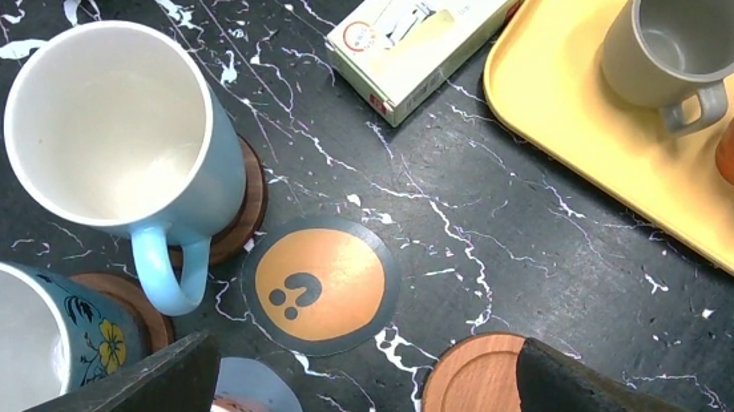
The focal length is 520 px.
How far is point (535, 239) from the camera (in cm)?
30.7
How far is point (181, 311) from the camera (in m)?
0.218
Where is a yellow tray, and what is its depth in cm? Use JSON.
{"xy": [547, 92], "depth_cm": 31.0}
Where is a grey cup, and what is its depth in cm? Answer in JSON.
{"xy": [682, 35], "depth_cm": 29.9}
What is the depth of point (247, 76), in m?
0.316
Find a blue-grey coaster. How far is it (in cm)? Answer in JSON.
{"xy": [242, 378], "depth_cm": 29.9}
